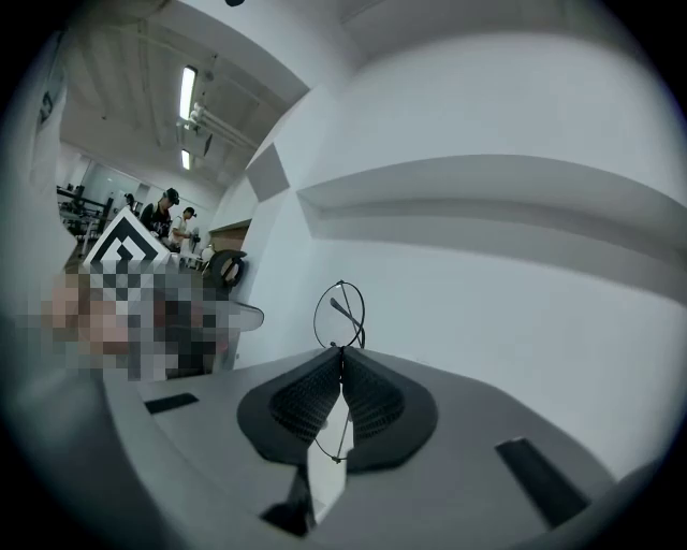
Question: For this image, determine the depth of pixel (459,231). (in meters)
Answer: Pixel (459,231) sits about 0.315 meters away.

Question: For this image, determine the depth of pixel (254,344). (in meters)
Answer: Pixel (254,344) sits about 0.558 meters away.

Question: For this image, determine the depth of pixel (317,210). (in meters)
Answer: Pixel (317,210) sits about 0.652 meters away.

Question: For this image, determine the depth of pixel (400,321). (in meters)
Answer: Pixel (400,321) sits about 0.365 meters away.

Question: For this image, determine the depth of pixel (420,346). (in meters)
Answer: Pixel (420,346) sits about 0.324 meters away.

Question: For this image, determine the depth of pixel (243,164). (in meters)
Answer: Pixel (243,164) sits about 2.795 meters away.

